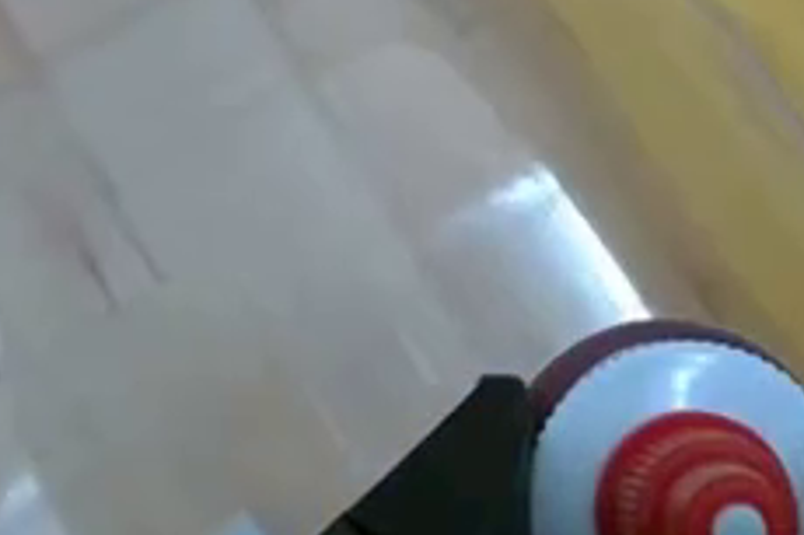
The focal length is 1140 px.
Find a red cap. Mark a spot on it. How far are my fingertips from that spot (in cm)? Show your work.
Where the fingertips would meet: pixel (679, 431), depth ≈ 10.9 cm
Red cap: pixel (693, 487), depth ≈ 8.5 cm
Ahead = object depth - fingertip depth = 8.5 - 10.9 = -2.4 cm
Right of the fingertips ≈ -0.1 cm
Down from the fingertips ≈ 0.0 cm
Distance = sqrt(ahead^2 + right^2 + down^2) = sqrt((-2.4)^2 + (-0.1)^2 + 0.0^2) = 2.4 cm
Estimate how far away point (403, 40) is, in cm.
23.8
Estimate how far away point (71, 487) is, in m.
0.218
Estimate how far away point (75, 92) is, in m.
0.235
